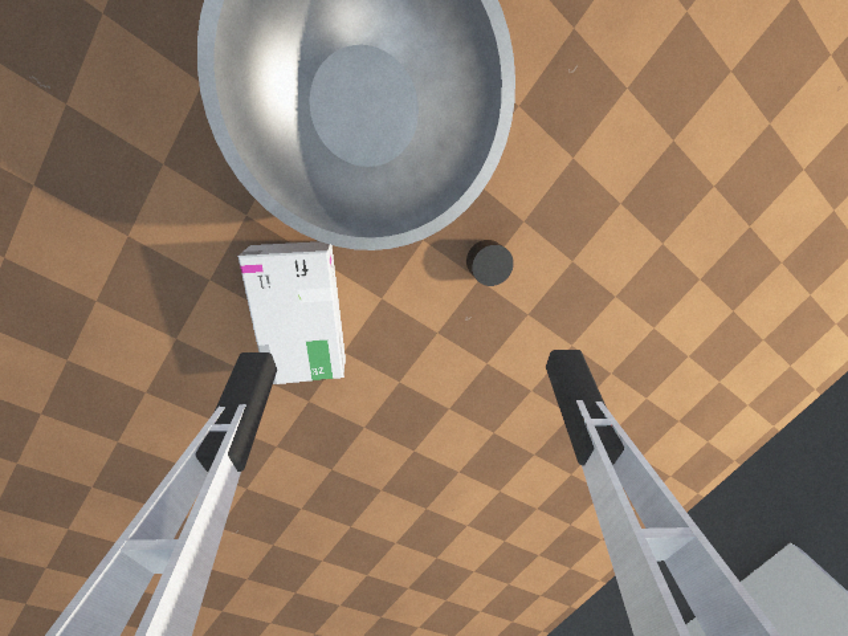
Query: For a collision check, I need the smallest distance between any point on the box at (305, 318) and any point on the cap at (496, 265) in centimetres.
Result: 6.7
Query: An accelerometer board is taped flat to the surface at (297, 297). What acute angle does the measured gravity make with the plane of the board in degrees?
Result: 90
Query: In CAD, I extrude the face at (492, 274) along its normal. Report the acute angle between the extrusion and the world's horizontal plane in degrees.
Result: 90
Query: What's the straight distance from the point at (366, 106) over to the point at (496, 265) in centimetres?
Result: 9.1
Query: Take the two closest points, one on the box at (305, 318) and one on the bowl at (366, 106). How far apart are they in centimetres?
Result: 1.2
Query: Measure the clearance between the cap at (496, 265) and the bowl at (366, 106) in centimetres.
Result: 3.4
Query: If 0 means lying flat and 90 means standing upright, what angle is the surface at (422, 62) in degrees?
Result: 37
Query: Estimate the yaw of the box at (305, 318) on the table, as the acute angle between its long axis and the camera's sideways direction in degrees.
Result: 89
